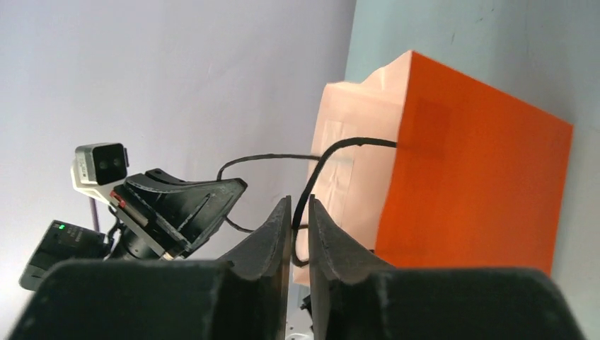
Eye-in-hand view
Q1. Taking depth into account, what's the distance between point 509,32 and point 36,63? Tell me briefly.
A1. Roughly 80.9 cm.

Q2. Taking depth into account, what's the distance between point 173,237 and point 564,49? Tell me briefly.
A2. Roughly 50.2 cm.

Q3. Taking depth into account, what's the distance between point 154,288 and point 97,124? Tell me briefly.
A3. Roughly 72.0 cm.

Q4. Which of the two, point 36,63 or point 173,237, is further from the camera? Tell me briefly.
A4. The farther one is point 36,63.

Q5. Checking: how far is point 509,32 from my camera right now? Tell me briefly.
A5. I'd estimate 43.0 cm.

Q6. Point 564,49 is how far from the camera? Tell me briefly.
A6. Maybe 36.8 cm.

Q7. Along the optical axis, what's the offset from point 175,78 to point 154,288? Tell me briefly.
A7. Estimated -64.3 cm.

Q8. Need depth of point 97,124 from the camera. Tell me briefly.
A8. Depth: 61.8 cm.

